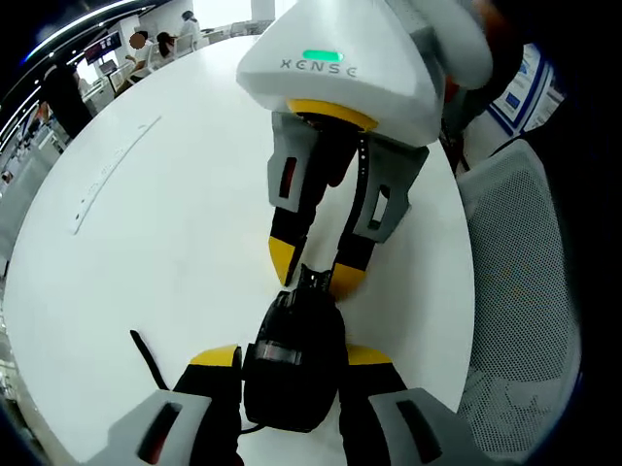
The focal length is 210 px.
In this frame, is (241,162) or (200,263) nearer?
(200,263)

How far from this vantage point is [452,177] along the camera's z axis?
25.1 centimetres

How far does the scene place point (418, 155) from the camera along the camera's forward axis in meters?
0.087

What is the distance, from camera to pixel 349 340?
0.159 meters

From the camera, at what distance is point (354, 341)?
0.519 feet

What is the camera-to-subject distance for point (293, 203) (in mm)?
131

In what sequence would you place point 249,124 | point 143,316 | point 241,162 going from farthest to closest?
point 249,124, point 241,162, point 143,316

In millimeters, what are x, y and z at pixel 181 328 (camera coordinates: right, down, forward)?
(-106, 75, 156)

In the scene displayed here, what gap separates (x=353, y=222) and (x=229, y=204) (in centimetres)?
14.0

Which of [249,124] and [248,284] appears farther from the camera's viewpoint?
[249,124]

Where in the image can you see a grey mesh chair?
[516,292]

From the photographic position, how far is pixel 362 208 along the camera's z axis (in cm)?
11.5

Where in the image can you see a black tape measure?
(292,375)

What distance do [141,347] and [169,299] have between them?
6.1cm

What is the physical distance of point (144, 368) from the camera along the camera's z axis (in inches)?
5.28

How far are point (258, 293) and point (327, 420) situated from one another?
13.1cm

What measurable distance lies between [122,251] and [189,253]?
10.2cm

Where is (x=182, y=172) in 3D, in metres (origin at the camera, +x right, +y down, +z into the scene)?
(-0.153, -0.099, 0.231)

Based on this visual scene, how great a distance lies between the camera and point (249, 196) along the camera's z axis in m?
0.214
